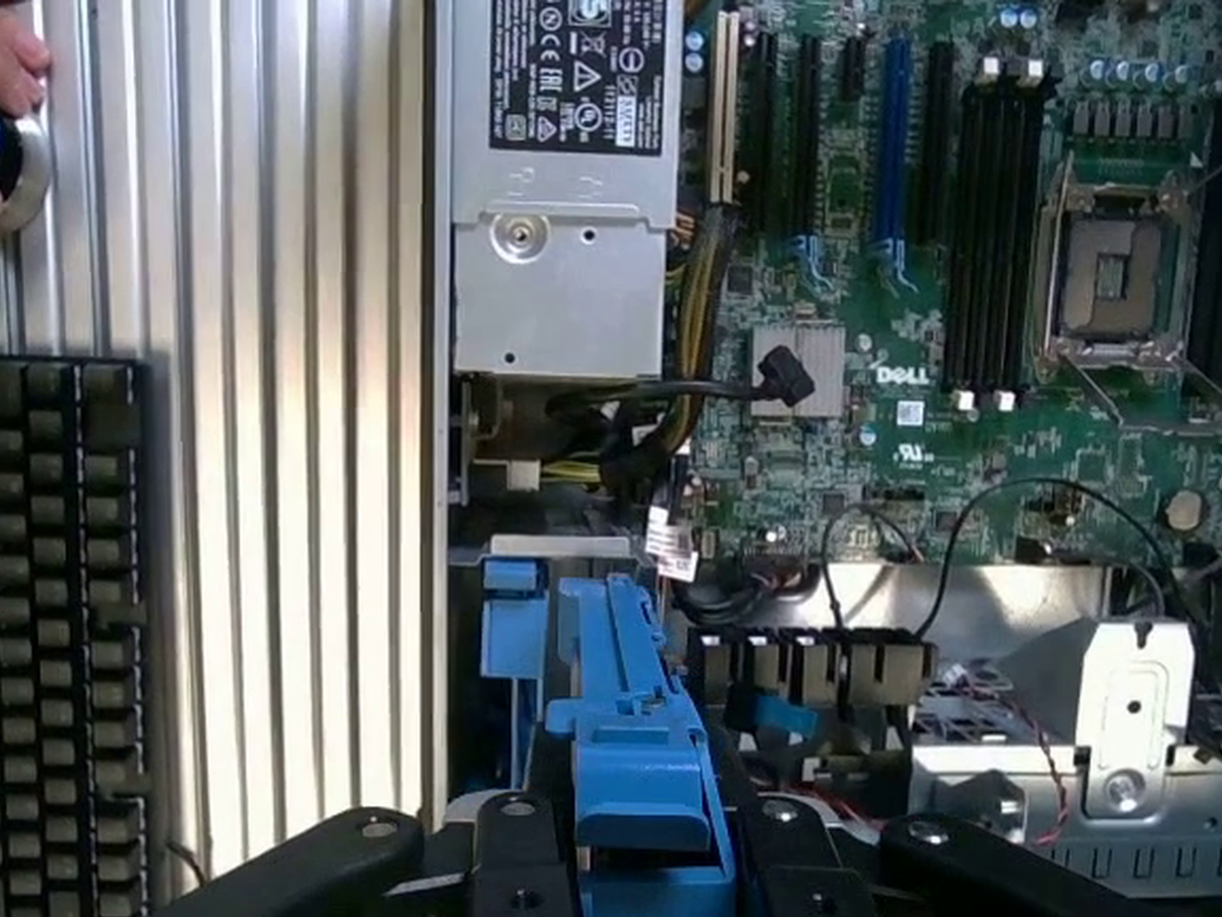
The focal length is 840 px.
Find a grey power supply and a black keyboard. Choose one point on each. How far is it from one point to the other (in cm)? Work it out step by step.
Grey power supply: pixel (563, 83), depth ≈ 24.1 cm
Black keyboard: pixel (18, 610), depth ≈ 38.8 cm
Difference across the image ≈ 30.7 cm
Depth difference = 38.8 - 24.1 = 14.7 cm
Distance = sqrt(difference across the image^2 + depth difference^2) = sqrt(30.7^2 + 14.7^2) = 34.0 cm
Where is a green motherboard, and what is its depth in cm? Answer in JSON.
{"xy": [898, 436], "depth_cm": 41.4}
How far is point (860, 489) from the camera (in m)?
0.42
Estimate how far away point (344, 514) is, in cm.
42.4
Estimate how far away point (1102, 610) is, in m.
0.45
